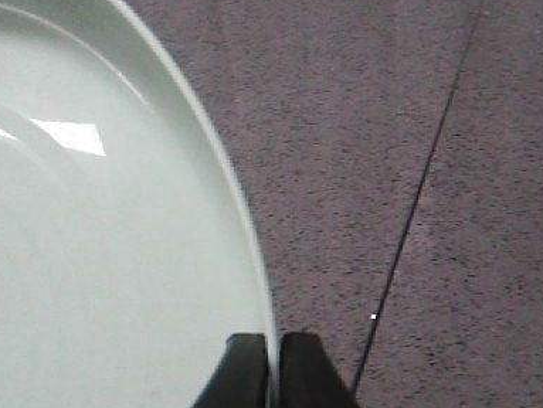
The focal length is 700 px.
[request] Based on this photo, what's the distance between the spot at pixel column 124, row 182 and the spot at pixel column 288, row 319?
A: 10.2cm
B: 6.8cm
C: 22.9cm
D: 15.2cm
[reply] C
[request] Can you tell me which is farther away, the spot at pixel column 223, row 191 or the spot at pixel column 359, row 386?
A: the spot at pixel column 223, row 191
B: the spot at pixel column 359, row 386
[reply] B
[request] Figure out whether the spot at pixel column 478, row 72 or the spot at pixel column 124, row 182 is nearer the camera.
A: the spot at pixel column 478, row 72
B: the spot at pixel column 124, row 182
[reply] B
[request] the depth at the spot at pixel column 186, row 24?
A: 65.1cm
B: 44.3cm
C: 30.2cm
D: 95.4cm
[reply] A
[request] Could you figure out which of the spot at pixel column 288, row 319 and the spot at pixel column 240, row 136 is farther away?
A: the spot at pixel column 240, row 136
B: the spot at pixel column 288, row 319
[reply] A
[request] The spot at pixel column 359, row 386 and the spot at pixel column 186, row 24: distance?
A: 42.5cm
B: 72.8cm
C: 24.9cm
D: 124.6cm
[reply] A
